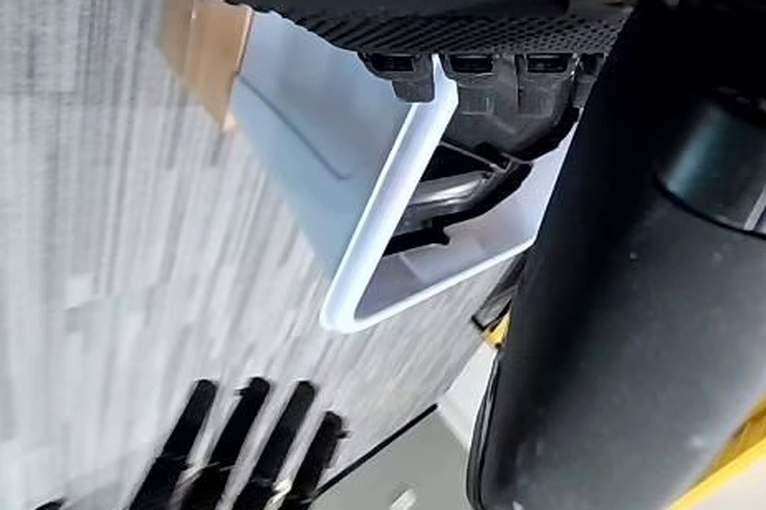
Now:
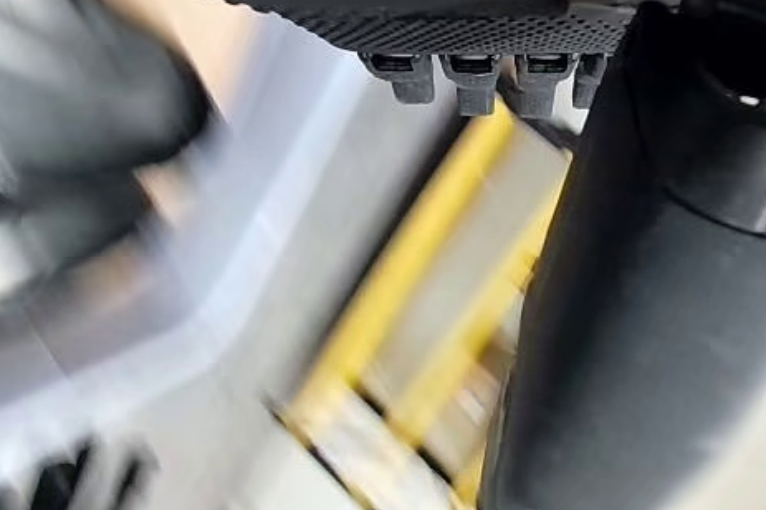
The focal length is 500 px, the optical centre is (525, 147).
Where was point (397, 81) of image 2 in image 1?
on the gripper
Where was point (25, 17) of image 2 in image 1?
hidden
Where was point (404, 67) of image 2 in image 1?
on the gripper
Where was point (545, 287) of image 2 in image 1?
on the gripper
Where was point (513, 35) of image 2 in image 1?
on the gripper
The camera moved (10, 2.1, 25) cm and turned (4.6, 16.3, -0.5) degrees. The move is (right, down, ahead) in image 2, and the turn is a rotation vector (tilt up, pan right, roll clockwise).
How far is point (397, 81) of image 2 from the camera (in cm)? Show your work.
Same point in image 1: it moves with the camera, so can't triangulate
Depth by eye ≈ 15.0 cm
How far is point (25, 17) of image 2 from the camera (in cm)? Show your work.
Same point in image 1: hidden, so can't triangulate
Depth by eye ≈ 22.6 cm
